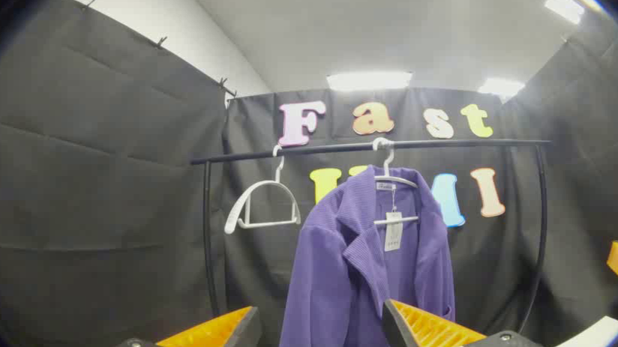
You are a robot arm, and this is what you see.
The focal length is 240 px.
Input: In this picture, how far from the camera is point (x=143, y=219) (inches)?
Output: 31.6 inches
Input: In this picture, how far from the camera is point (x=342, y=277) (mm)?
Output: 357 millimeters
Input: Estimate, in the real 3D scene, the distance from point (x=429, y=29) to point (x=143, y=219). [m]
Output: 2.841 meters
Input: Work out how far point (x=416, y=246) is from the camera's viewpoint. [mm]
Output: 492 millimeters
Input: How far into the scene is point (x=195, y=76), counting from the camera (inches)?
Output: 48.0 inches
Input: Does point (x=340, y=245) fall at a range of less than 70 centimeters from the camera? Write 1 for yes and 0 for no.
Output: 1
